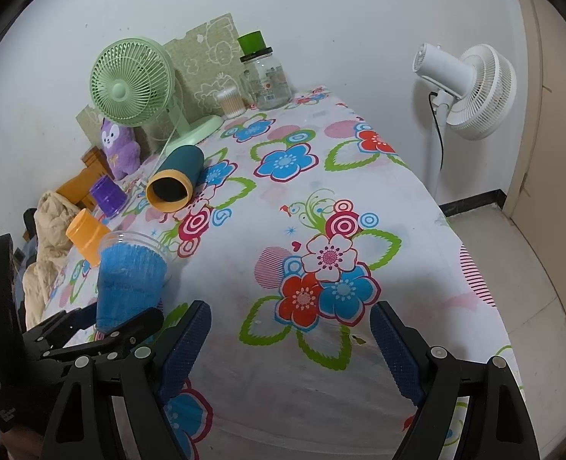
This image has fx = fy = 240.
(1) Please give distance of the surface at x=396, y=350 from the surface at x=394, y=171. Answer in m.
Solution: About 0.184 m.
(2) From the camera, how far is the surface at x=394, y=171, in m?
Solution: About 0.211 m.
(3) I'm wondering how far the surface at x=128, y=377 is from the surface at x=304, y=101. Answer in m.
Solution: About 0.524 m.
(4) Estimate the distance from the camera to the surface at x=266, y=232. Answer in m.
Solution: About 0.209 m.
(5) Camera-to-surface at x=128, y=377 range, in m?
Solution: About 0.053 m.
